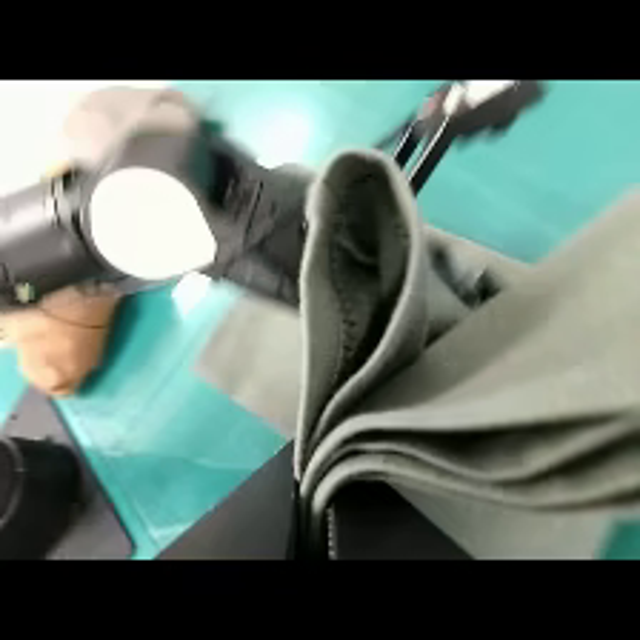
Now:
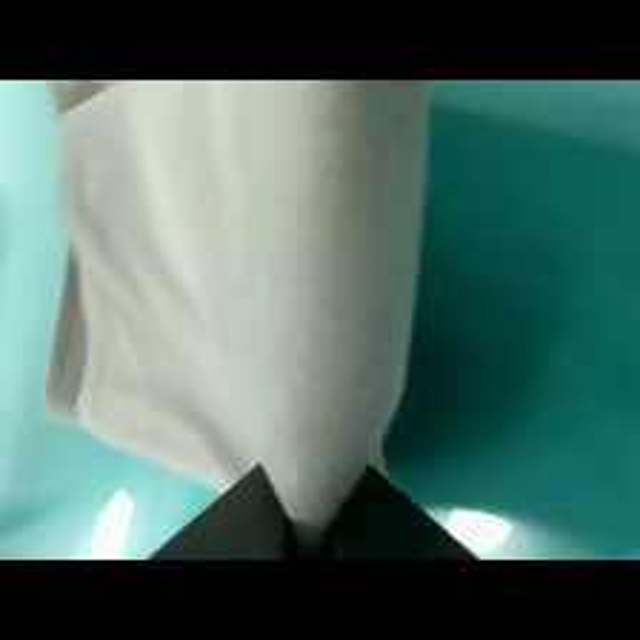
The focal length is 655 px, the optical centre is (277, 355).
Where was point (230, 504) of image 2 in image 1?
on the gripper
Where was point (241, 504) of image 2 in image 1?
on the gripper
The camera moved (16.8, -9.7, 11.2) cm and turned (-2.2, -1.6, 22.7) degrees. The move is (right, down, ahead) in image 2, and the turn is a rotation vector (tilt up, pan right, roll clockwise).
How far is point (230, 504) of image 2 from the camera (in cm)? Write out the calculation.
In image 1: it moves with the camera, so can't triangulate
Estimated depth ~ 12.5 cm
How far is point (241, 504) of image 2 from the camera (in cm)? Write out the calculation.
In image 1: it moves with the camera, so can't triangulate
Estimated depth ~ 12.6 cm
